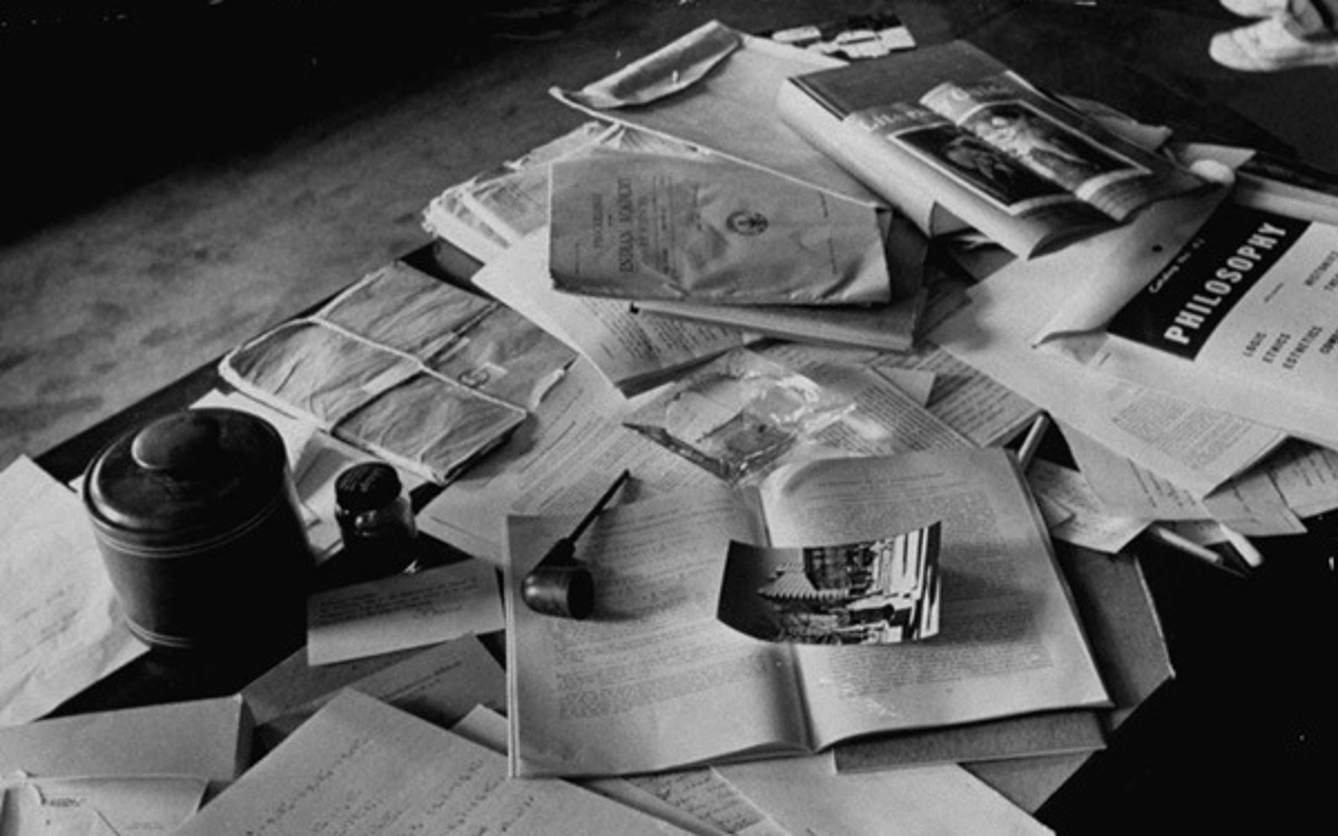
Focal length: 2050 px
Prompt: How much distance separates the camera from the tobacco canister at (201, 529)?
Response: approximately 1.172 meters

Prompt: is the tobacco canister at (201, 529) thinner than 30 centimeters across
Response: yes

